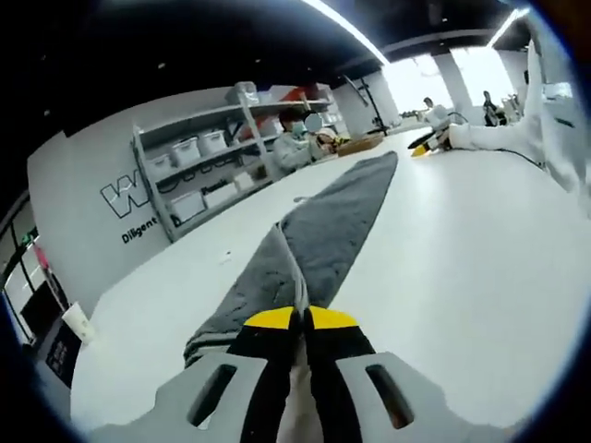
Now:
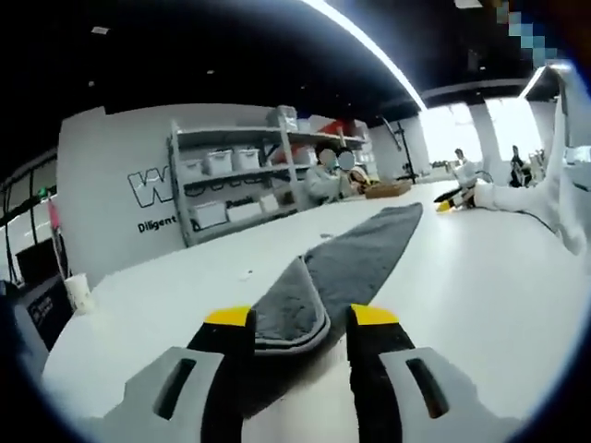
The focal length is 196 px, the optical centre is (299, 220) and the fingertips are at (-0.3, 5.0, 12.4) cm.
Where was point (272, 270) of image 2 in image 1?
[250, 246]
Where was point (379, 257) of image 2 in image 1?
[356, 211]
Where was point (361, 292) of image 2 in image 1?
[342, 252]
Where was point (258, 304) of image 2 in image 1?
[237, 283]
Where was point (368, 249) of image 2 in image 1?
[345, 205]
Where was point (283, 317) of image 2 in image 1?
[264, 297]
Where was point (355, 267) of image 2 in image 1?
[333, 225]
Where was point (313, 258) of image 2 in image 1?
[289, 225]
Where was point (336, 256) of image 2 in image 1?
[312, 218]
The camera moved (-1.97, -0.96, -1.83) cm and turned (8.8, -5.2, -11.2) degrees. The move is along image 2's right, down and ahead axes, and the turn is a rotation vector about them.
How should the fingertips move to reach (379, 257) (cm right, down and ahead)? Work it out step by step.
Match in image 1: (356, 211)
Lens distortion: small
Corrected for the turn = (356, 211) rotated by (-8.8, 5.2, 11.2) degrees = (374, 255)
Shift in x = 374 − 379 = -5 px, too small to triangulate
Depth ≈ 30.5 cm
Right of the camera ≈ 13.4 cm
Down from the camera ≈ 6.1 cm
From the fingertips = (right, down, depth) − fingertips = (13.4, 6.1, 30.5) − (-0.3, 5.0, 12.4) = (13.7, 1.1, 18.1) cm
If I closed now, would that point be between the fingertips? no
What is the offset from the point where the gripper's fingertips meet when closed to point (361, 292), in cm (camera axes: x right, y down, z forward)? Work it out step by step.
Match in image 1: (342, 252)
Lens distortion: small
Corrected for the turn = (342, 252) rotated by (-8.8, 5.2, 11.2) degrees = (353, 295)
Shift in x = 353 − 361 = -8 px, too small to triangulate
Depth ≈ 21.6 cm
Right of the camera ≈ 7.5 cm
Down from the camera ≈ 8.6 cm
From the fingertips = (right, down, depth) − fingertips = (7.5, 8.6, 21.6) − (-0.3, 5.0, 12.4) = (7.8, 3.6, 9.2) cm
If I closed now, would that point be between the fingertips? no
